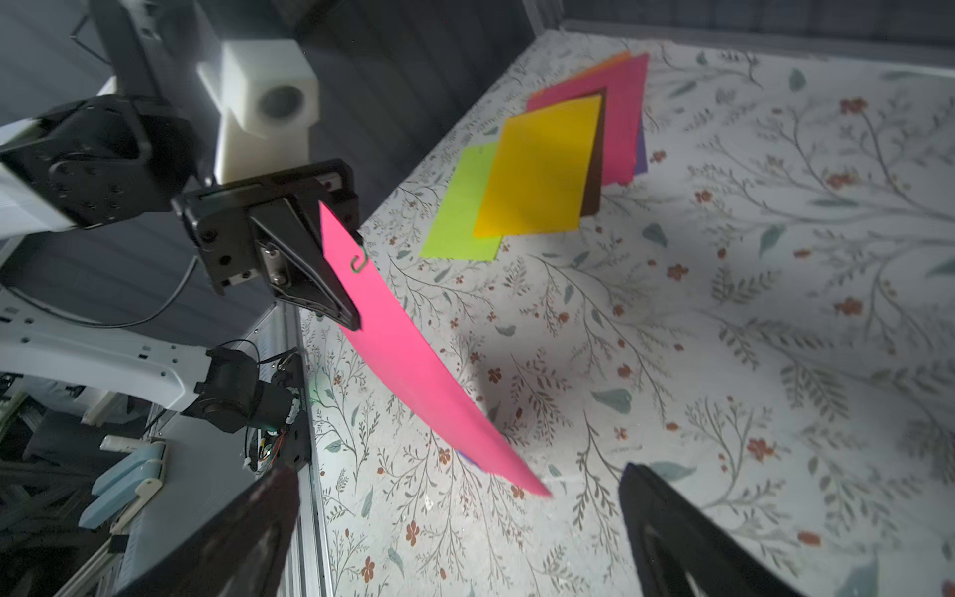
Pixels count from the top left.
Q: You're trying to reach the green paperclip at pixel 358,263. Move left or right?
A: Left.
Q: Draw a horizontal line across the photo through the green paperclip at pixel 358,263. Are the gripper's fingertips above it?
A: No.
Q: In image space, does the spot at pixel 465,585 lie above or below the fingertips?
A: Below.
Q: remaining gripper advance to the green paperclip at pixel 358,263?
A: 8.8 cm.
